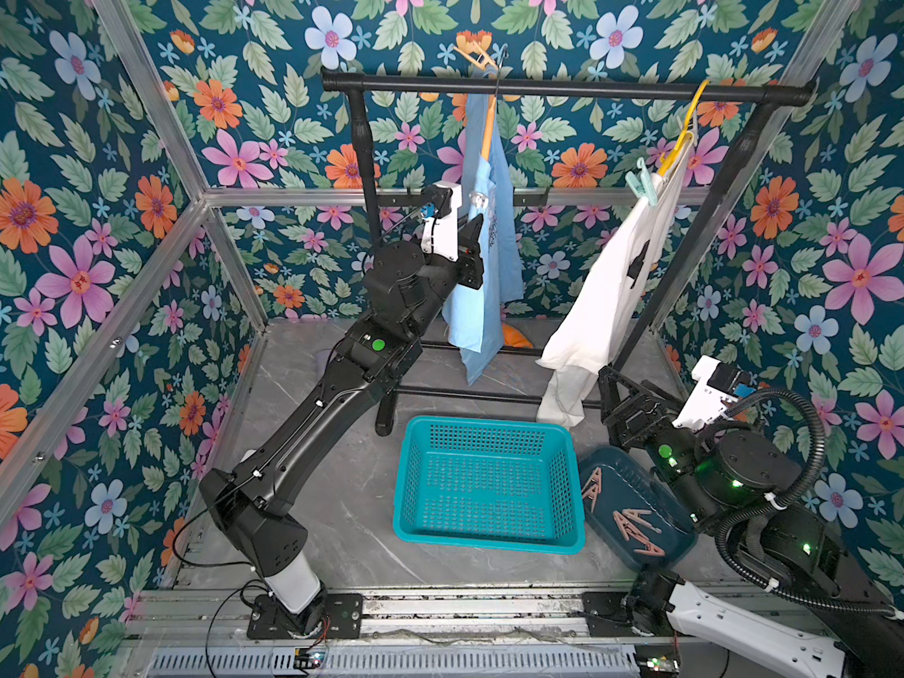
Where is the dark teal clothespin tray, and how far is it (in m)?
(623, 497), 0.890 m
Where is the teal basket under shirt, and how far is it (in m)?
(514, 490), 0.902 m
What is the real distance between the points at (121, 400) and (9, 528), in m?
0.24
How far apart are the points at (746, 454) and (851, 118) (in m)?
0.69
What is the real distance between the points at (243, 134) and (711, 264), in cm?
111.9
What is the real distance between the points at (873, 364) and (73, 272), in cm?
126.2
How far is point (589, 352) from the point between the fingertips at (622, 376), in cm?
14.9
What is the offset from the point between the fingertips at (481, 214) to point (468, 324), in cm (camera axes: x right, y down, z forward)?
-1.3, 15.1, 6.6
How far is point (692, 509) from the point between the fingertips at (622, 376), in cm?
19.2
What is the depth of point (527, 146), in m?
0.87
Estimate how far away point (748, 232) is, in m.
0.91
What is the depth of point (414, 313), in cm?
50.7
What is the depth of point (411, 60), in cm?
75.2
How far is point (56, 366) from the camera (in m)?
0.62
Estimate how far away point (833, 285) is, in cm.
71.9
